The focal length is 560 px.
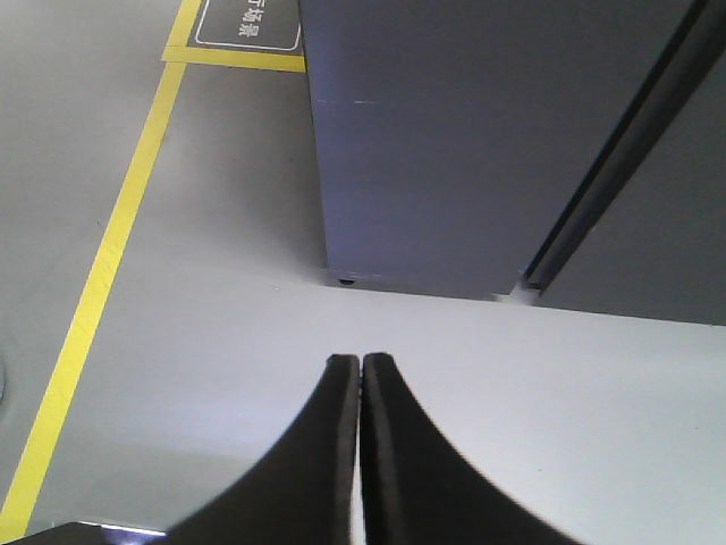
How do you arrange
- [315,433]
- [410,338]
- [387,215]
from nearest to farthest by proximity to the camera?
[315,433] → [387,215] → [410,338]

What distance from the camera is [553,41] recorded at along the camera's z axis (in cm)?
57.5

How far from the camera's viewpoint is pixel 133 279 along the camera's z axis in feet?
3.871

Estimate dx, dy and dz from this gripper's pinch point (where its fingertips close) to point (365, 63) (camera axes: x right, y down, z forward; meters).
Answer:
(-0.003, -0.245, 0.497)

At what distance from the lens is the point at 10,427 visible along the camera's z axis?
1054 millimetres

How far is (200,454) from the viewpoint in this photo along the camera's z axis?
101.3cm

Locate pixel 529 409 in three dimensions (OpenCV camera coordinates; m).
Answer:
(0.296, 0.278, 1.040)

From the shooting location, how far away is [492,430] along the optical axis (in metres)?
1.022

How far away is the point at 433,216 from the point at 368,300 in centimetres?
31.8

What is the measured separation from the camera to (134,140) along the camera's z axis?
1.342 meters

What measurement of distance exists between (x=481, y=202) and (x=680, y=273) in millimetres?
387

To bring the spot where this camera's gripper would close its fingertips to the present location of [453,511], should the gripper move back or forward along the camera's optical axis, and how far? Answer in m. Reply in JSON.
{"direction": "back", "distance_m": 0.056}

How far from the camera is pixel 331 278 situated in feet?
3.813

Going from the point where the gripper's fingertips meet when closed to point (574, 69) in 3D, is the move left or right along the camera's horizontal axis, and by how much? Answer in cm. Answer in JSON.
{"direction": "right", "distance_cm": 22.0}

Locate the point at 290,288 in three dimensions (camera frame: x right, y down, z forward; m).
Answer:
(-0.159, 0.064, 1.153)

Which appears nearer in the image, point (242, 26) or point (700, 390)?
point (700, 390)

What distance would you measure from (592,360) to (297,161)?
75.3 cm

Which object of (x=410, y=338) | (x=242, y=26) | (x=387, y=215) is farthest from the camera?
(x=242, y=26)

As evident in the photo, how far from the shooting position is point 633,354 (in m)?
1.087

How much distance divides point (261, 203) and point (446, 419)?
60.4 centimetres

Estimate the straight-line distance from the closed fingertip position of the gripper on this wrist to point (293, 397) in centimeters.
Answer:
97.1

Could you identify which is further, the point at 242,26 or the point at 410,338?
the point at 242,26

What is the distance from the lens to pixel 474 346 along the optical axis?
109.2cm

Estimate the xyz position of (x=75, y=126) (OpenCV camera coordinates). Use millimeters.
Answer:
(-714, -322, 1371)

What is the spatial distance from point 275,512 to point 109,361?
3.815 feet

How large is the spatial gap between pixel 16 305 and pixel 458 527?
1.332 m

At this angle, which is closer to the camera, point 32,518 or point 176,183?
point 32,518
